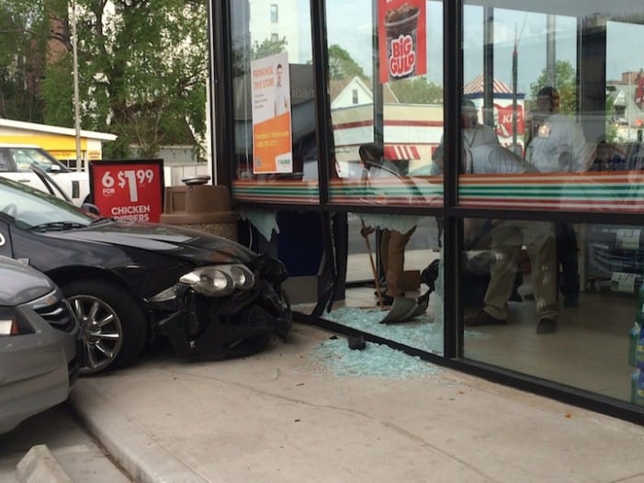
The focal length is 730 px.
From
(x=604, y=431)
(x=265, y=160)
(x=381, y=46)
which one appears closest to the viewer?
(x=604, y=431)

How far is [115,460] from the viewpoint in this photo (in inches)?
167

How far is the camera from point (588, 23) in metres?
5.55

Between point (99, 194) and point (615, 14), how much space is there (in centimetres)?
591

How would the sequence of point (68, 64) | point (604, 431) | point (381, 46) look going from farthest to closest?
point (68, 64)
point (381, 46)
point (604, 431)

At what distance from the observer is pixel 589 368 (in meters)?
5.18

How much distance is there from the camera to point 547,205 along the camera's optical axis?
4835 mm

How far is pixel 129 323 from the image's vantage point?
18.5ft

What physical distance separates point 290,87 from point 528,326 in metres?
3.39

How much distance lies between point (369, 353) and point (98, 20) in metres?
33.4

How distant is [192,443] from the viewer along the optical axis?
4.22 meters

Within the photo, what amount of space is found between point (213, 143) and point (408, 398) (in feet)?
15.9

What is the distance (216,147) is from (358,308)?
8.91 feet

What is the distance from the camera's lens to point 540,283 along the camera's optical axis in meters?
5.92

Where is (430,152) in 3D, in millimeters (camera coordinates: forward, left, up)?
(5921, -875, 715)

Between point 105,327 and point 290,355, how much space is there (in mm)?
1540

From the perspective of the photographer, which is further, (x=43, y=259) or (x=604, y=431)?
(x=43, y=259)

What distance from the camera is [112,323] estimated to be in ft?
18.5

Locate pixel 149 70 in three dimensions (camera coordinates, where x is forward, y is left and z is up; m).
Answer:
(34.47, 8.11, 8.05)

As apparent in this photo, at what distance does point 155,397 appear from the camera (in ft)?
16.8

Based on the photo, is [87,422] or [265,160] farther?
[265,160]

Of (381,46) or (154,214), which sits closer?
(381,46)

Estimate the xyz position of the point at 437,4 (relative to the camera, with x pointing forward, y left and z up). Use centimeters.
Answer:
(566, -89, 183)
